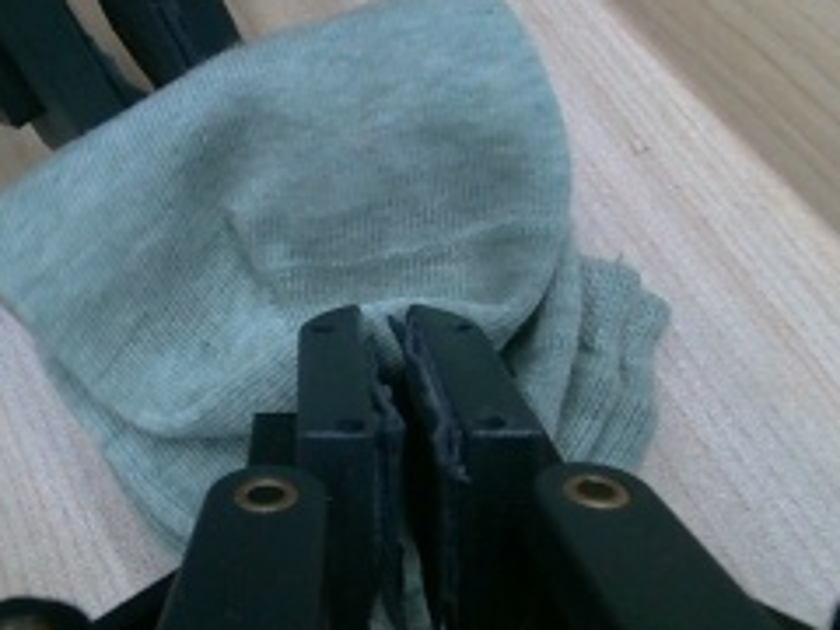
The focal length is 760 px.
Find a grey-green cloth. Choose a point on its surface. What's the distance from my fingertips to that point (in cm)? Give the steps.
Where the fingertips would meet: pixel (377, 362), depth ≈ 11.2 cm
Grey-green cloth: pixel (337, 173), depth ≈ 8.4 cm
Ahead = object depth - fingertip depth = 8.4 - 11.2 = -2.8 cm
Right of the fingertips ≈ -0.7 cm
Down from the fingertips ≈ -2.2 cm
Total distance = √(ahead² + right² + down²) = √((-2.8)² + (-0.7)² + (-2.2)²) = 3.6 cm
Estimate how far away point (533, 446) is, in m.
0.068
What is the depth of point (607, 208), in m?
0.129
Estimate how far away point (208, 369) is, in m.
0.089
